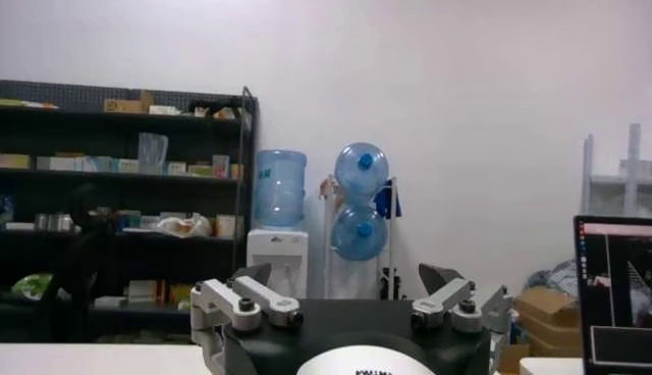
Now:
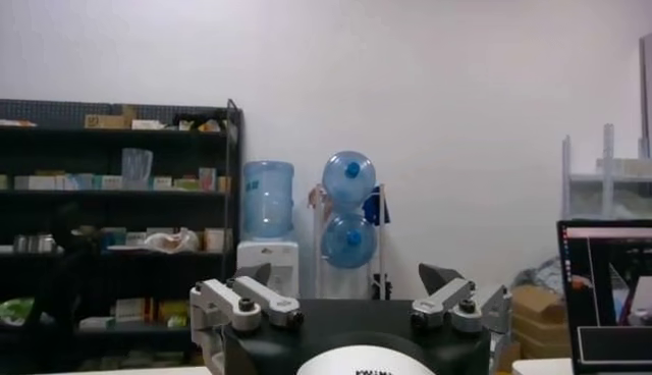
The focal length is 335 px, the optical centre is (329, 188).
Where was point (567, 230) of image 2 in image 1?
[585, 226]
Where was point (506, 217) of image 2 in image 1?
[521, 216]
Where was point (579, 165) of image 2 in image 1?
[600, 167]
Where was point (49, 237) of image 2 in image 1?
[67, 217]
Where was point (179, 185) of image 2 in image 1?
[193, 171]
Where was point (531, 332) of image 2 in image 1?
[541, 334]
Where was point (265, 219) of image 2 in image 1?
[276, 208]
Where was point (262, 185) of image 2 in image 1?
[274, 174]
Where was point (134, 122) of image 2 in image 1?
[152, 108]
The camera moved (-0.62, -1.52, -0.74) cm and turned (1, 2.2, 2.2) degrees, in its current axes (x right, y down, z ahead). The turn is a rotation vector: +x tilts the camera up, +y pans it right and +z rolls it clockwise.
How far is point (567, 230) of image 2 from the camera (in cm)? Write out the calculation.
Match in image 1: (585, 226)
Lens distortion: small
Without the rotation = (585, 226) rotated by (-1, -2.2, -2.2) degrees = (567, 221)
Disparity in y = 221 - 230 = -9 px, too small to triangulate
Estimated depth ≈ 55.8 cm
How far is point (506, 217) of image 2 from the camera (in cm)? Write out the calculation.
Match in image 1: (521, 216)
Lens distortion: small
Without the rotation = (521, 216) rotated by (-1, -2.2, -2.2) degrees = (506, 214)
Disparity in y = 214 - 217 = -3 px, too small to triangulate
Estimated depth ≈ 218.0 cm
